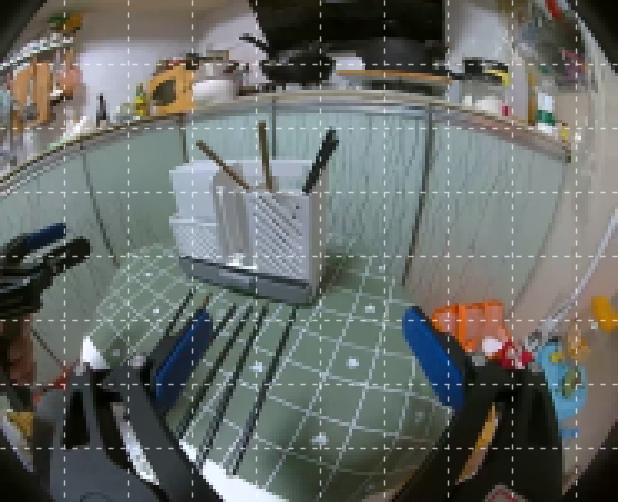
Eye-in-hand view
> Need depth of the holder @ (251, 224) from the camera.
Estimated at 29.2 centimetres.
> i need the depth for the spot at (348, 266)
Looks like 41.6 centimetres.
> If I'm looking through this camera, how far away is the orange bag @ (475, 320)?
It's roughly 51.1 centimetres from the lens.
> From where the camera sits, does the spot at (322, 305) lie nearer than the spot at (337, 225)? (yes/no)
yes
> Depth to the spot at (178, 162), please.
84.1 centimetres.
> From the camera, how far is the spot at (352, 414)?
Roughly 19.4 centimetres.
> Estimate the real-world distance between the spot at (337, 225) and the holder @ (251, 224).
The distance is about 47.0 centimetres.
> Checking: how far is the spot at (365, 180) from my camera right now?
Maybe 62.3 centimetres.
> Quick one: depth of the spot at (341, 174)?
About 64.5 centimetres from the camera.
